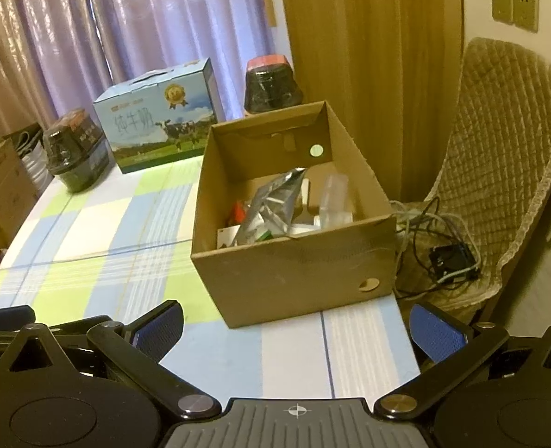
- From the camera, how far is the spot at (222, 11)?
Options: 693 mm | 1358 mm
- 1358 mm
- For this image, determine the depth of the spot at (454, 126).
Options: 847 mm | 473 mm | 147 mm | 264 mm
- 847 mm
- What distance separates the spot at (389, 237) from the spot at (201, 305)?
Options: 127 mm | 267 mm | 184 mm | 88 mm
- 267 mm
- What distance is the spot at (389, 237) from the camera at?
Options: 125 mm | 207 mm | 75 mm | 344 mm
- 344 mm
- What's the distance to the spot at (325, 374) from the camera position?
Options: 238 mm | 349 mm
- 349 mm
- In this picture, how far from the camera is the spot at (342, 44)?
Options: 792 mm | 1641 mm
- 792 mm
